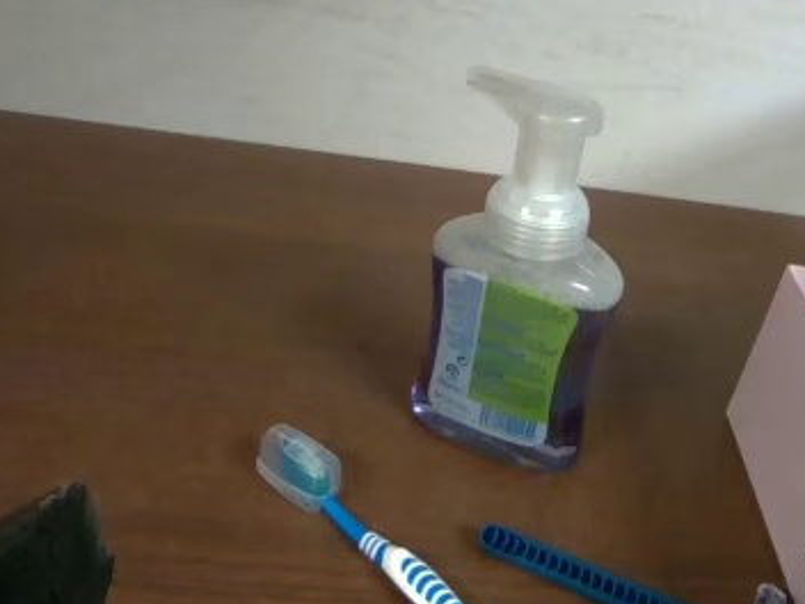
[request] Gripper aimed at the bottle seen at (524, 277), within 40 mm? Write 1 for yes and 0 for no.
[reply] 0
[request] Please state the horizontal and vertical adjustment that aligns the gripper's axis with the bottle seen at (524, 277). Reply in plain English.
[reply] It's 22 mm right and 63 mm down in the gripper's frame.
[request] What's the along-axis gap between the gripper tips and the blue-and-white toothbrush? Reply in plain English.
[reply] 163 mm along the approach axis.
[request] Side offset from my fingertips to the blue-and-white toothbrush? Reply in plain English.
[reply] 70 mm left or so.
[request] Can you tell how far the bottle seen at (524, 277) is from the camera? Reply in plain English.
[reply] Close to 292 mm.
